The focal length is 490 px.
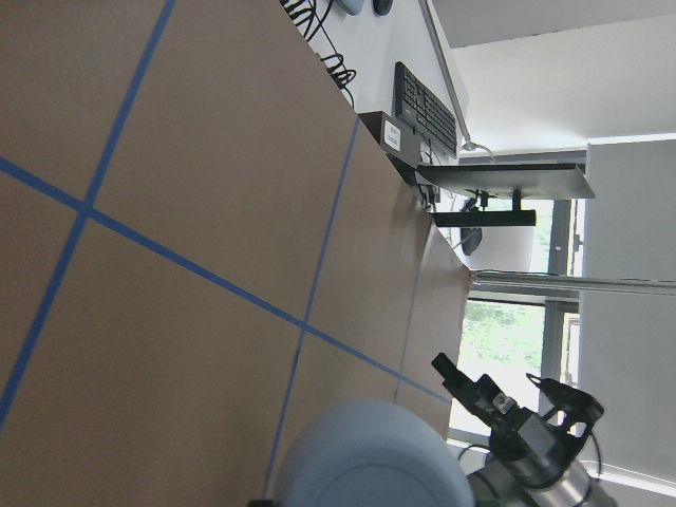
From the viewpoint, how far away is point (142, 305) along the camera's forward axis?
0.511m

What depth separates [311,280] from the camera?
0.757 m

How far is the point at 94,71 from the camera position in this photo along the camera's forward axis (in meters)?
0.462

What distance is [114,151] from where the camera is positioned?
1.578 ft

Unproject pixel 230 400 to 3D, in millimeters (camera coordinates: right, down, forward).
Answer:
(-136, 184, 622)

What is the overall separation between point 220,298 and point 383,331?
436mm

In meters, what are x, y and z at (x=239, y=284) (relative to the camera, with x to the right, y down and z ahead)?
(-0.127, 0.037, 0.628)

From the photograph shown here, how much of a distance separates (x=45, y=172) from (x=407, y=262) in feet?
2.427

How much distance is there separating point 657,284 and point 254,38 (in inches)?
46.54

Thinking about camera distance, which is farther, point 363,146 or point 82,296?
point 363,146

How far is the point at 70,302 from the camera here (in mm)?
448

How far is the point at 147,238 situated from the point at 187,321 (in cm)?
10.8

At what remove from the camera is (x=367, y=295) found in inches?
35.59

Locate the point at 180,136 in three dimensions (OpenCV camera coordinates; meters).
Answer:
(-0.176, -0.132, 0.545)

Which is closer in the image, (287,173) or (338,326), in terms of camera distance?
(287,173)

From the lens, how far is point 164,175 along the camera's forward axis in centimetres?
53.0

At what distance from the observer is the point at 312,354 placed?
0.764 m

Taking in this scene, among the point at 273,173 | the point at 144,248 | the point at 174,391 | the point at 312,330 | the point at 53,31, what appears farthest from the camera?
the point at 312,330

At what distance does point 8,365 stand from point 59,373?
44mm

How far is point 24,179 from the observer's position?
0.414 meters

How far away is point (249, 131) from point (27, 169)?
0.923ft

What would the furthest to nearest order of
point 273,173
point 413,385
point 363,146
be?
point 413,385 → point 363,146 → point 273,173

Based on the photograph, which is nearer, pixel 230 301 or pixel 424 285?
pixel 230 301
